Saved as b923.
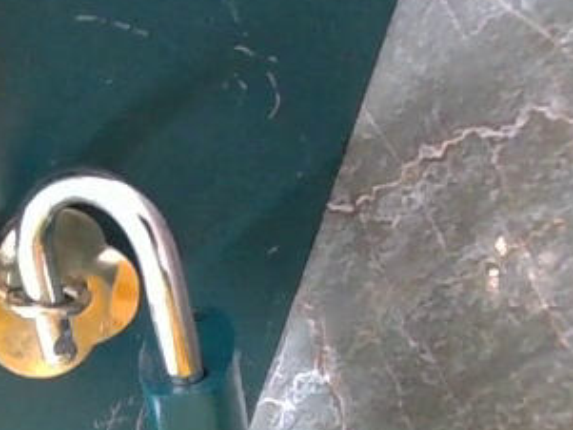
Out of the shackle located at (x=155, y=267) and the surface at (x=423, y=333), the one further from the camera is the surface at (x=423, y=333).
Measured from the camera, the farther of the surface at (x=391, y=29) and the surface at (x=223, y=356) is the surface at (x=391, y=29).
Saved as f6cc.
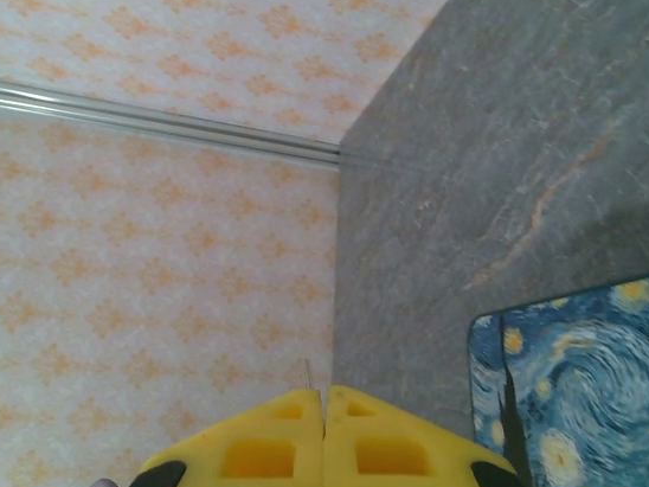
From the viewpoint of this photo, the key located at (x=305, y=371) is 77 cm away.
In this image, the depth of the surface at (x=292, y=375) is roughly 76 cm.
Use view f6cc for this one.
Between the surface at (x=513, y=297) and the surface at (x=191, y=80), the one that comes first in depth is the surface at (x=513, y=297).
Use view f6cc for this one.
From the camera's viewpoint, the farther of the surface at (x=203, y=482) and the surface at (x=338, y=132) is the surface at (x=338, y=132).
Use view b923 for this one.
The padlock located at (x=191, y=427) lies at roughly 8 cm from the camera.
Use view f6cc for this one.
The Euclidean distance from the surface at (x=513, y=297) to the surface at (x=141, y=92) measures 64 cm.
